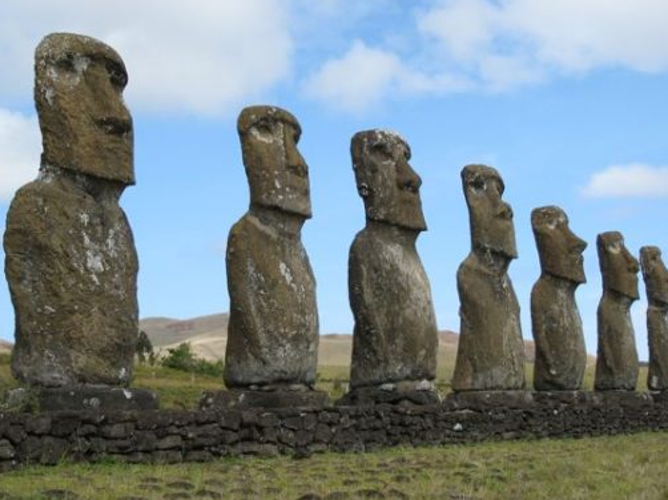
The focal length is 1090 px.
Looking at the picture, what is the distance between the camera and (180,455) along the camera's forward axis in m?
10.8

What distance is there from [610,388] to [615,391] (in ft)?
1.33

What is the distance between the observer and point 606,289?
861 inches

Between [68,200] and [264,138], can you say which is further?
[264,138]

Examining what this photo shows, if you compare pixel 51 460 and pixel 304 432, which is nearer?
pixel 51 460

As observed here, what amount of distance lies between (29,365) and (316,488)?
3274 mm

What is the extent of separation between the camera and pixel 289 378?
1276cm

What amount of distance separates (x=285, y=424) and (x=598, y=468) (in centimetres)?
342

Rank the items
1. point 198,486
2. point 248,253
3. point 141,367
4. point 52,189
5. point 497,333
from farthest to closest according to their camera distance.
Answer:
point 141,367, point 497,333, point 248,253, point 52,189, point 198,486

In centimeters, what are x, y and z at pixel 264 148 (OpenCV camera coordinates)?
(-85, -124, 1330)

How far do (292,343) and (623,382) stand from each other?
10.3m

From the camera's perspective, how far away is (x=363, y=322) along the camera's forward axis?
577 inches

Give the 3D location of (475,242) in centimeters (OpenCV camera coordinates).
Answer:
(224, -12, 1729)

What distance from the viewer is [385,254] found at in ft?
48.7

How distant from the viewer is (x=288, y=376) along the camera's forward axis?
12.7 metres

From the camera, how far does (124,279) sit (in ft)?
36.7

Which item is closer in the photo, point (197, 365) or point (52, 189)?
point (52, 189)

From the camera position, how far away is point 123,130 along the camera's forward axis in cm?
1143

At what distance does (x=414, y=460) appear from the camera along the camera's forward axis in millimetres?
11849

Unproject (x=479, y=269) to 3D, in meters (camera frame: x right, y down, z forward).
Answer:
(2.28, 0.30, 17.09)

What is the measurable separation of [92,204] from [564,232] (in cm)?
1093

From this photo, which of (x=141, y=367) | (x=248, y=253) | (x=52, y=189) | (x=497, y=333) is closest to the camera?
(x=52, y=189)

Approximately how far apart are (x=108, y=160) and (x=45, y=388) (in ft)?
7.93
